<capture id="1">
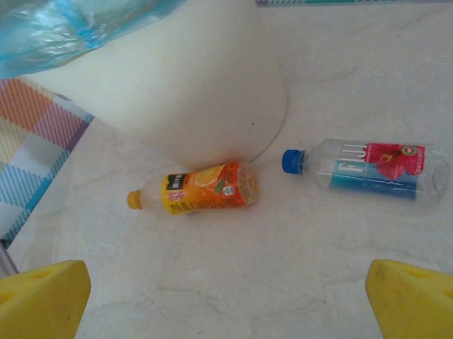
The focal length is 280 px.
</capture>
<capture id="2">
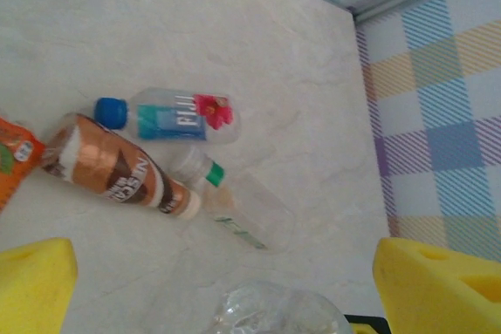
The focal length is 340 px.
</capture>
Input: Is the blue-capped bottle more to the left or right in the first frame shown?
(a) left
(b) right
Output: (b) right
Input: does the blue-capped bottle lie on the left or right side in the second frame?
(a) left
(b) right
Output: (a) left
